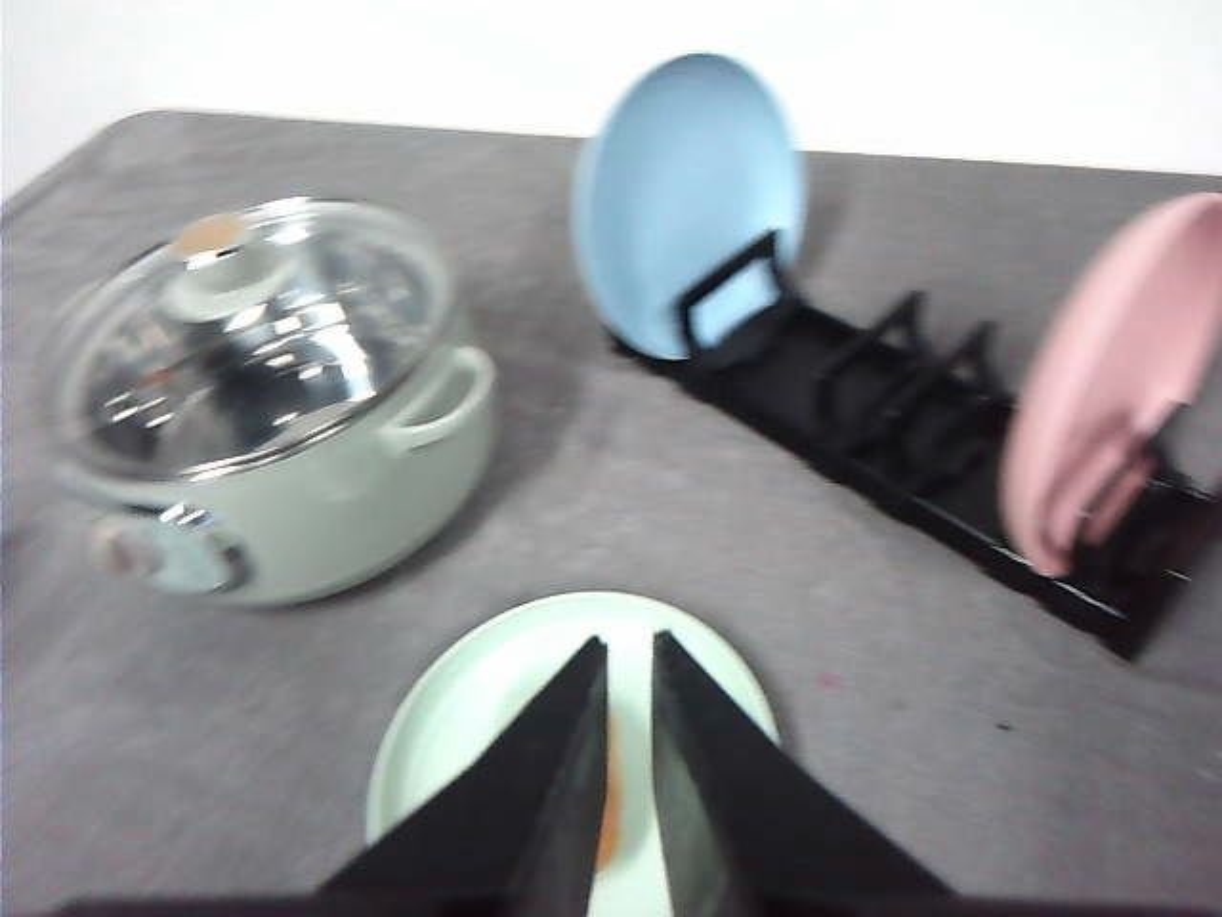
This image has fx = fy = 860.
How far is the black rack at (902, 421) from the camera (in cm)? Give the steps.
True size ≈ 12.7 cm
Opposite edges: (874, 503), (983, 324)
Size in the image = √((983 - 874)² + (503 - 324)²) = 210 px
Distance = focal length · true size / size in the image = 860 · 12.7 / 210 = 52.0 cm
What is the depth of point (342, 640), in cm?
51.8
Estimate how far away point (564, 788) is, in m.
0.08
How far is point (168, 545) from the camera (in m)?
0.46
